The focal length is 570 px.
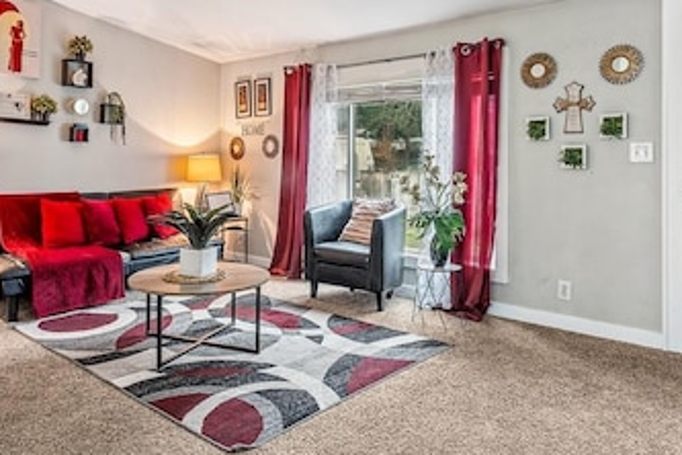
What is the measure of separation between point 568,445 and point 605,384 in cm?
77

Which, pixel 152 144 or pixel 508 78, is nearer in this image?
pixel 508 78

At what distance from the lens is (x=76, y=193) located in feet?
15.9

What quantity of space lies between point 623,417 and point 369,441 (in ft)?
3.82

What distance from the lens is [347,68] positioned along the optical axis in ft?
16.3

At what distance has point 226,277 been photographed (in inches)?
129

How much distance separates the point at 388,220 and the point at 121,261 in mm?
2051

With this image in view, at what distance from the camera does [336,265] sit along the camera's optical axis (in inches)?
175

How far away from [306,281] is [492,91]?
7.70ft

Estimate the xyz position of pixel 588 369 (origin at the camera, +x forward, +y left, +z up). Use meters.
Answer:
(3.25, -1.33, -0.74)

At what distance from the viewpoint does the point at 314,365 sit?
10.5ft

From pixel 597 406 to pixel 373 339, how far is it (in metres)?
1.31

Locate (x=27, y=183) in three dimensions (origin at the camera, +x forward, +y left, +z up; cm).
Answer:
(473, 267, 39)

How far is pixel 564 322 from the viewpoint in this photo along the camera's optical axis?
400 cm

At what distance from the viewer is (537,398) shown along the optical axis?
2.87 m

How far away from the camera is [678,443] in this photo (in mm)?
2466

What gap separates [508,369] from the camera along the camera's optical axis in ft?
10.6

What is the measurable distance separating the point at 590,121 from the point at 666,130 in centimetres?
45

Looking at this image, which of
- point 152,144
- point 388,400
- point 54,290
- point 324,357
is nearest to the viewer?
point 388,400

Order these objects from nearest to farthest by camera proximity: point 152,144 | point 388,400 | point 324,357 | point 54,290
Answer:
1. point 388,400
2. point 324,357
3. point 54,290
4. point 152,144

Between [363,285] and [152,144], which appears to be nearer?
[363,285]

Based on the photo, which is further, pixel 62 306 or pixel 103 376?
pixel 62 306

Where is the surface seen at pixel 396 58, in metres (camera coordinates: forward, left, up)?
(4.66, -0.46, 1.43)
